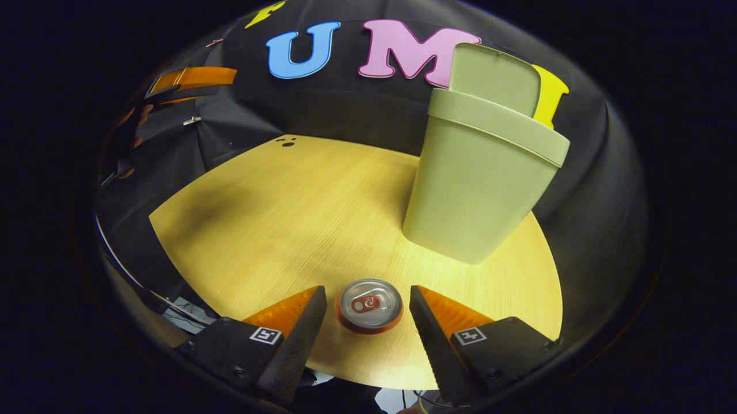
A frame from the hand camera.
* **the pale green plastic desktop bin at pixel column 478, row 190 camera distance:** 22.7 cm.
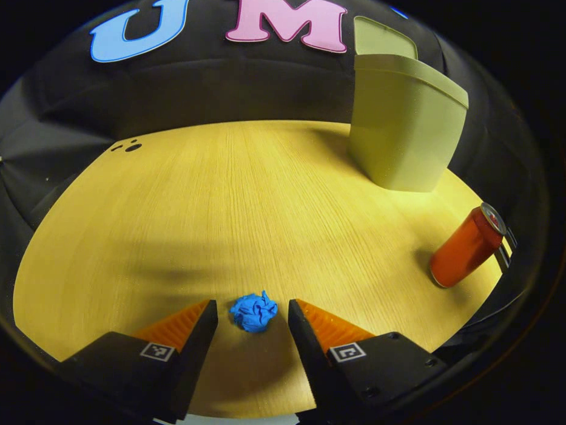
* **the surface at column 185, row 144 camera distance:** 41.1 cm.
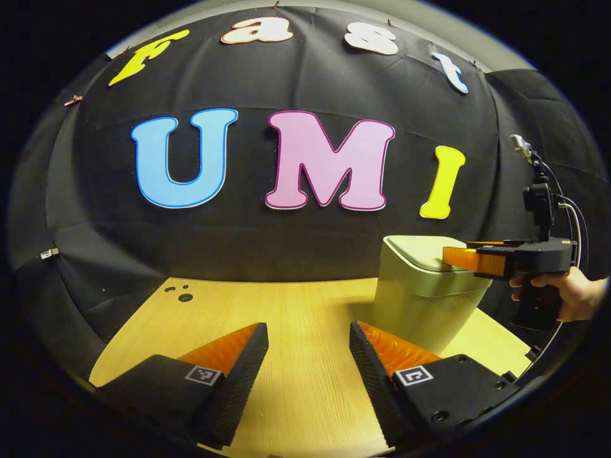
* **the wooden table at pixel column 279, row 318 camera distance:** 51.0 cm.
